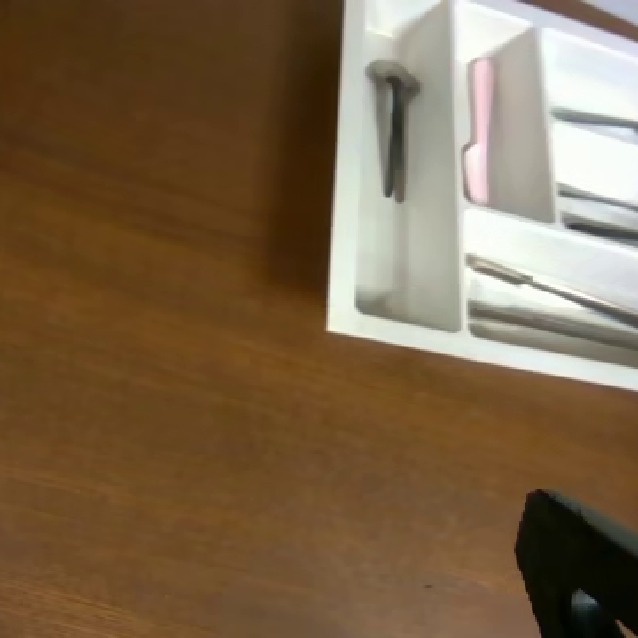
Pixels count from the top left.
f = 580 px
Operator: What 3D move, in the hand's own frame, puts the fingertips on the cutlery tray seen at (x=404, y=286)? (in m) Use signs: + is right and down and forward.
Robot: 0.11, 0.09, 0.31
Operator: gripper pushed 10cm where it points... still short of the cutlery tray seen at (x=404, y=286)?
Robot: yes
